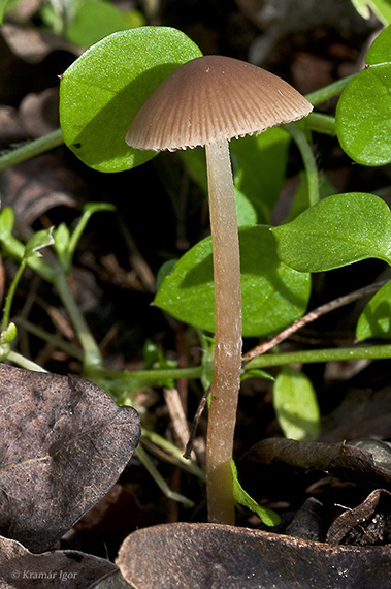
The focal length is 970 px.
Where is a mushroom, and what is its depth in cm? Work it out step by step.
Location: (217, 121)
Opposite edges: (213, 59), (225, 522)
Span in pixels = √((225 - 213)² + (522 - 59)²) = 463 px
True span ≈ 4.6 cm
Depth = focal length · true span / span in pixels = 970 · 4.6 / 463 = 9.6 cm
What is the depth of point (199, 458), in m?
0.127
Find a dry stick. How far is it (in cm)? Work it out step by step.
Location: (279, 339)
Opposite edges: (184, 453), (384, 281)
Span in pixels = √((384 - 184)² + (453 - 281)²) = 264 px
True span ≈ 3.2 cm
Depth = focal length · true span / span in pixels = 970 · 3.2 / 264 = 11.8 cm
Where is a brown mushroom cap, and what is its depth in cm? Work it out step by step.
Location: (213, 104)
Opposite edges: (132, 121), (295, 90)
Span in pixels = √((295 - 132)² + (121 - 90)²) = 166 px
True span ≈ 1.6 cm
Depth = focal length · true span / span in pixels = 970 · 1.6 / 166 = 9.3 cm
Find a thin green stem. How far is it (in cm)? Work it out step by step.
Location: (149, 374)
Opposite edges: (95, 374), (202, 373)
Span in pixels = √((202 - 95)² + (374 - 373)²) = 107 px
True span ≈ 1.3 cm
Depth = focal length · true span / span in pixels = 970 · 1.3 / 107 = 11.8 cm
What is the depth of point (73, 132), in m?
0.106
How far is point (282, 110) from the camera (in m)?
0.095
